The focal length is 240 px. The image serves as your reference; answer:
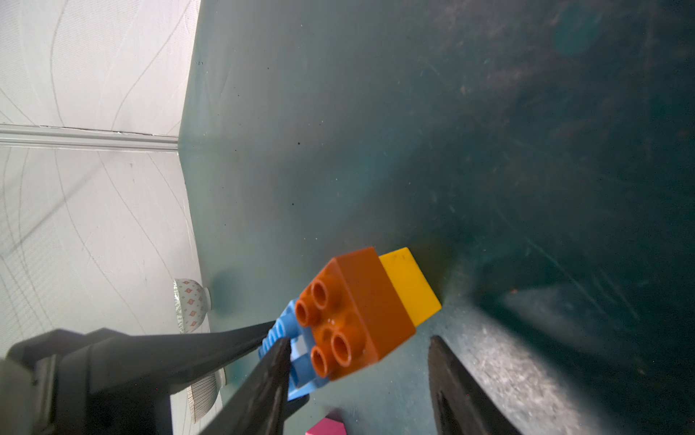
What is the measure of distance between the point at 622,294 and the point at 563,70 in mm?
67

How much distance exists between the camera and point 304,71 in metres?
0.190

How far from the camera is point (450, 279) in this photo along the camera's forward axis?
0.368 ft

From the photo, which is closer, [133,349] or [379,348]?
[379,348]

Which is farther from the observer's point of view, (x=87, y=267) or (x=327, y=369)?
(x=87, y=267)

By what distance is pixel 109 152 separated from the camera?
65.3 cm

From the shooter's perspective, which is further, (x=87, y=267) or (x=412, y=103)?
(x=87, y=267)

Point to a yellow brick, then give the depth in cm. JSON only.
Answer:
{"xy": [409, 286], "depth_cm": 11.5}

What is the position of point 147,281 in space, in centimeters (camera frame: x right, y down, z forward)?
(-55.1, 16.9, 65.8)

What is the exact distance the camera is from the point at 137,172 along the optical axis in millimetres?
680

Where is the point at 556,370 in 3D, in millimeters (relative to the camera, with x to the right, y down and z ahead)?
(73, 51, 86)

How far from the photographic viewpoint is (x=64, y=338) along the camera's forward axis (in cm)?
9.7

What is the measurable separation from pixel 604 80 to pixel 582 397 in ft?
0.310

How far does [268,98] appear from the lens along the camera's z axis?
0.790 ft

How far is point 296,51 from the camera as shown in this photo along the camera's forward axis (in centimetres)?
19.7

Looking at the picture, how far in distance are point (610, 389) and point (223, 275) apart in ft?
1.521

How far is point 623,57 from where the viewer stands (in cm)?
6.9

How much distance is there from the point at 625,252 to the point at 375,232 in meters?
0.099
